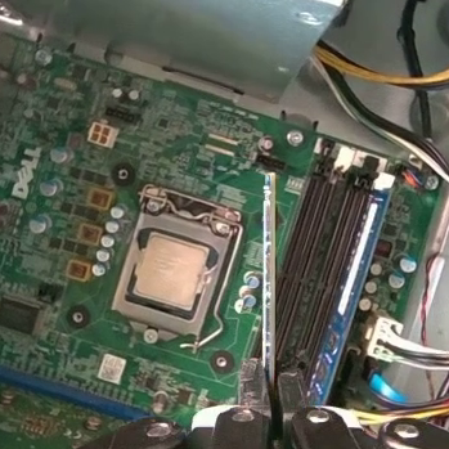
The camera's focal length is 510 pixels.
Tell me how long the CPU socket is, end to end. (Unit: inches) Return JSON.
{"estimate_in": 2.9}
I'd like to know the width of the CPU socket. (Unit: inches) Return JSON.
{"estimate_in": 2.0}
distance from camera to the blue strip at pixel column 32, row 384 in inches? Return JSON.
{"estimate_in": 9.8}
